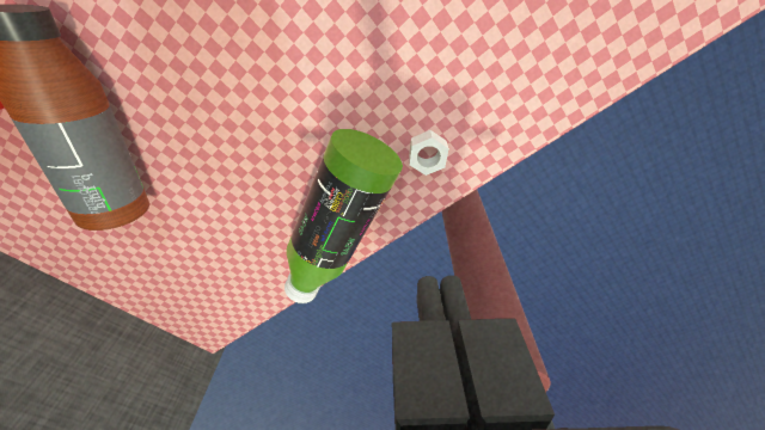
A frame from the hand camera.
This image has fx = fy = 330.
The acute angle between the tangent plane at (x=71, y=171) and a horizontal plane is 19°.
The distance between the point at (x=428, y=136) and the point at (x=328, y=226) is 9 cm.
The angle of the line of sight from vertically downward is 37°.
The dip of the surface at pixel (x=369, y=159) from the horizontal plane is 90°.
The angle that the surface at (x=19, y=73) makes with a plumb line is 64°.
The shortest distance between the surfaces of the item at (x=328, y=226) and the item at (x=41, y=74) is 11 cm.
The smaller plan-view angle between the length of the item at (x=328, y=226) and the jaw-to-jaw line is 63°.
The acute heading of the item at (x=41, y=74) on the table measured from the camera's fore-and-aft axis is 3°.
